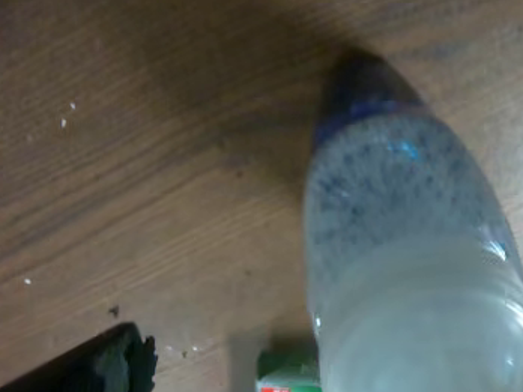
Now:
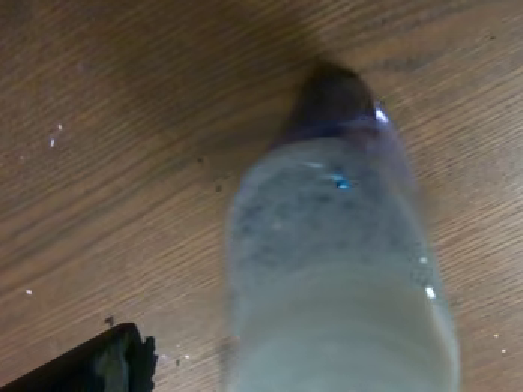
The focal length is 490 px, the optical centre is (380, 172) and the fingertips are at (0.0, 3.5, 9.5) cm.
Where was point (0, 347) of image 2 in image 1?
out of view
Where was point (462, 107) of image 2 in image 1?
[487, 97]
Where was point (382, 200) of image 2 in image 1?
[463, 174]
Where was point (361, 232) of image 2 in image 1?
[443, 206]
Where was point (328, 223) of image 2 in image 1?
[411, 197]
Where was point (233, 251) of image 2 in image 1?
[312, 225]
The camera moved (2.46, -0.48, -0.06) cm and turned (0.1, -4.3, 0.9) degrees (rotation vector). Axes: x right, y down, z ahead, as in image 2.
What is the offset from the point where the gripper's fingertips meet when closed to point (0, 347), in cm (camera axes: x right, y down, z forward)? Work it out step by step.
Match in image 1: out of view, so can't triangulate
Depth ≈ 22.7 cm
Right of the camera ≈ -17.9 cm
Down from the camera ≈ 8.2 cm
From the fingertips = (right, down, depth) − fingertips = (-17.9, 8.2, 22.7) − (0.0, 3.5, 9.5) = (-17.9, 4.7, 13.2) cm
Between the fingers? no
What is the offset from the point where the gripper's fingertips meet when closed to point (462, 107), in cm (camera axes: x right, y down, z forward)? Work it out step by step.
Match in image 1: (487, 97)
Lens distortion: small
Without the rotation = (487, 97) rotated by (-0.1, 4.3, -0.9) degrees = (525, 94)
Parallax in x = 525 − 462 = 63 px
Pixels from centre = 525 − 380 = 145 px
Depth = (focal length × move right − pixels from centre × move ahead) / parallax = (490 × 2.46 − 145 × (-0.06)) / 63 = (1205.4 − (-8.7)) / 63 = 1214.1 / 63 = 19.3 cm
Right of the camera = (x − centre x) × depth / focal length = (462 − 380) × 19.3 / 490 = 3.2 cm
Down from the camera = (y − centre y) × depth / focal length = (107 − 172) × 19.3 / 490 = -2.6 cm
From the fingertips = (right, down, depth) − fingertips = (3.2, -2.6, 19.3) − (0.0, 3.5, 9.5) = (3.2, -6.1, 9.8) cm
Between the fingers? no
